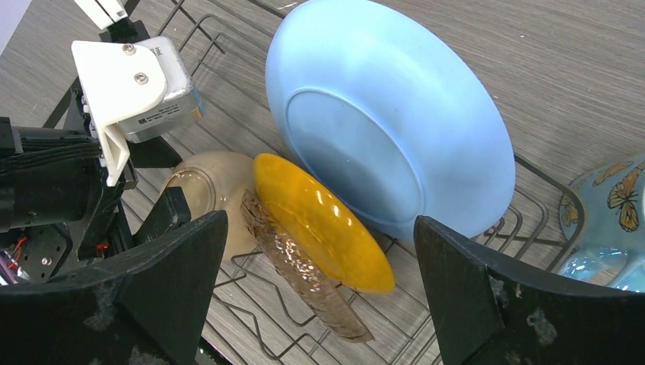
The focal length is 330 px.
which is further from the gripper's fingertips, the blue butterfly mug or the blue plate near (383, 110)? give the object's name.
=> The blue butterfly mug.
Would a 5 cm advance of the gripper push its fingertips past the spot where they're even with the yellow plate near (335, 239)? Write 1 for yes and 0 for no.
=> 1
Does the blue butterfly mug appear to the left or to the right of the yellow plate near (335, 239) in the frame?
=> Right.
Using the blue plate near (383, 110) as the anchor, which vertical direction in the image is the yellow plate near (335, 239)? Answer up or down.
=> Down.
